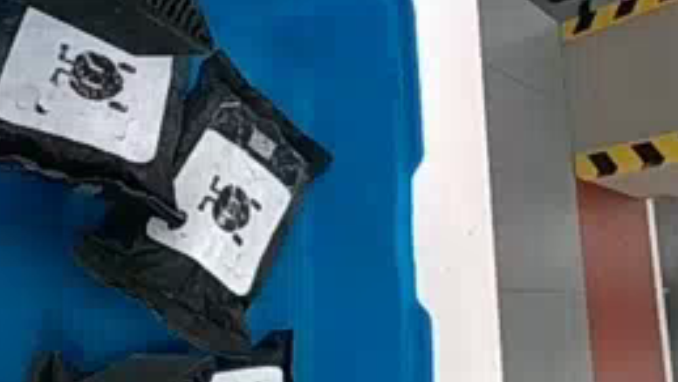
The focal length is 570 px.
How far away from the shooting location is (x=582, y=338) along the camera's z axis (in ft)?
6.84

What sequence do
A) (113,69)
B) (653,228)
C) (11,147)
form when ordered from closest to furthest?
(11,147) → (113,69) → (653,228)

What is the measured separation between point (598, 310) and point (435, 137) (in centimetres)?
209.6

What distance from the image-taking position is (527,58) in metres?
2.19

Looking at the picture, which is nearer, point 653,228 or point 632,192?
point 632,192

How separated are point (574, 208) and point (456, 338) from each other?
6.573ft

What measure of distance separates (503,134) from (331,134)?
1.72 m

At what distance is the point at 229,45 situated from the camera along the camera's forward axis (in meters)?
0.34

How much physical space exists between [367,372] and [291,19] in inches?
8.39

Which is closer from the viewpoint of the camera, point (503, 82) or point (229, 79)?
point (229, 79)

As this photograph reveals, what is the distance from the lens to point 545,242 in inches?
79.95

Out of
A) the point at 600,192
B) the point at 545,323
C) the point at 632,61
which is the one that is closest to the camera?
the point at 545,323

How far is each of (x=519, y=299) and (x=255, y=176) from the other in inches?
67.73

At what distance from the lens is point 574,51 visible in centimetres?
236.2

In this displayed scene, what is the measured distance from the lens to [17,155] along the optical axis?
202mm

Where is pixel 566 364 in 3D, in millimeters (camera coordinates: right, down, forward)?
(831, 638, 1969)

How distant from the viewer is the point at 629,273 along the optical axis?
250.7cm

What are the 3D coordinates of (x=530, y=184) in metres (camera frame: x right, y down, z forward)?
(0.706, -0.024, 2.024)

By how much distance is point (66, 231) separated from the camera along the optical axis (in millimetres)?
261

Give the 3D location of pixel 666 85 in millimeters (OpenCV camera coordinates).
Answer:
(1251, -409, 2029)

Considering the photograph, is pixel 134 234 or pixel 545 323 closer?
pixel 134 234

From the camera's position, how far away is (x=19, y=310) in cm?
24.3

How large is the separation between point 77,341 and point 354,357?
13.6 centimetres
